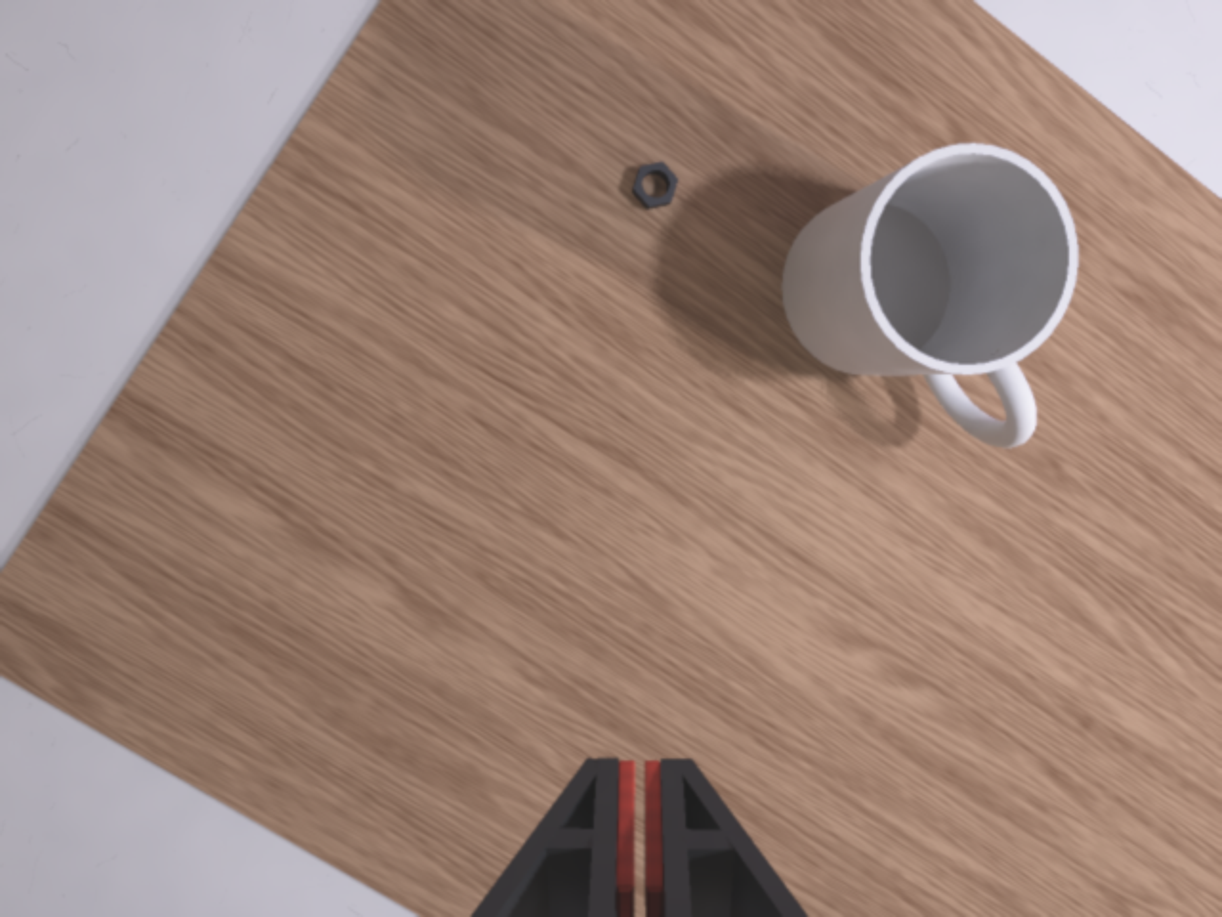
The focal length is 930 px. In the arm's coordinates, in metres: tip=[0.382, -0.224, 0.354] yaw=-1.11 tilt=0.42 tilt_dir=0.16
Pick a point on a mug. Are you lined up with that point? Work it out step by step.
Mug: at (940, 279)
Going straight down, the gripper lands at: (550, 496)
Offset right in the picture ≈ 0.164 m
Offset up in the picture ≈ 0.088 m
Picture right, in the arm's axes = (cos(yaw), sin(yaw)) = (cos(-1.11), sin(-1.11)) = (0.445, -0.896)
Picture up, in the arm's axes = (-sin(yaw), cos(yaw)) = (0.896, 0.445)
Move = offset right · picture right + offset up · picture up = 0.164 · (0.445, -0.896) + 0.088 · (0.896, 0.445) = (0.152, -0.108) m
New position = tip + move = (0.382, -0.224) + (0.152, -0.108) = (0.534, -0.332) m
Length of the move = √(0.152² + (-0.108)²) = 0.186 m
Lined up (within 0.02 m)? 0.186 ≥ 0.02, so no
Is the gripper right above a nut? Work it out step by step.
Nut: at (665, 176)
Going straight down, the gripper lands at: (550, 496)
Offset right in the picture ≈ 0.048 m
Offset up in the picture ≈ 0.128 m
Picture right, in the arm's axes = (cos(yaw), sin(yaw)) = (cos(-1.11), sin(-1.11)) = (0.445, -0.896)
Picture up, in the arm's axes = (-sin(yaw), cos(yaw)) = (0.896, 0.445)
Move = offset right · picture right + offset up · picture up = 0.048 · (0.445, -0.896) + 0.128 · (0.896, 0.445) = (0.136, 0.014) m
New position = tip + move = (0.382, -0.224) + (0.136, 0.014) = (0.518, -0.210) m
Length of the move = √(0.136² + 0.014²) = 0.137 m
Lined up (within 0.02 m)? 0.137 ≥ 0.02, so no
